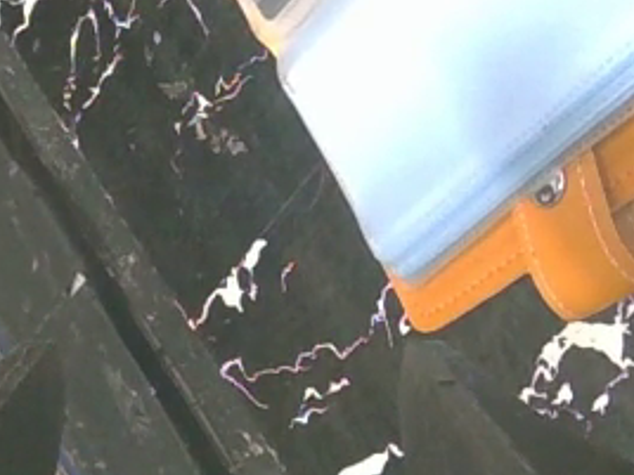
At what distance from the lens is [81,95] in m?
0.326

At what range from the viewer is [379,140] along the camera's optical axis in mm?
227

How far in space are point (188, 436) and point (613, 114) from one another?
189 mm

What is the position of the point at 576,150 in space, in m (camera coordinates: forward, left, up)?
(0.192, -0.047, 0.016)

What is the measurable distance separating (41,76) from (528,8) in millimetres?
195

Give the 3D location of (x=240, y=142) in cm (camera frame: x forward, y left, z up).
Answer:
(28.3, 2.2, 2.6)

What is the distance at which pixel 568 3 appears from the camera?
0.620 feet

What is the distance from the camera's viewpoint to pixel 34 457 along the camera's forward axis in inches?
4.92

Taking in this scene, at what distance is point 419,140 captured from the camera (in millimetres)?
218

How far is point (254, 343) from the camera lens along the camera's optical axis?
0.294 metres

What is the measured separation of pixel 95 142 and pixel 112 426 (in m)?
0.100

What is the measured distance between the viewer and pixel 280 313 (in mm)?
285

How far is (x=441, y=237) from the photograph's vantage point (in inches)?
8.51

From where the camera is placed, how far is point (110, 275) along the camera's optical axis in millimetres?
337

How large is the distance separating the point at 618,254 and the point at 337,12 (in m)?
0.087

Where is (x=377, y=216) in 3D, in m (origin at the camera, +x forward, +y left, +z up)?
(0.231, -0.013, 0.005)

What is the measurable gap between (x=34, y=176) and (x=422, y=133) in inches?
7.27
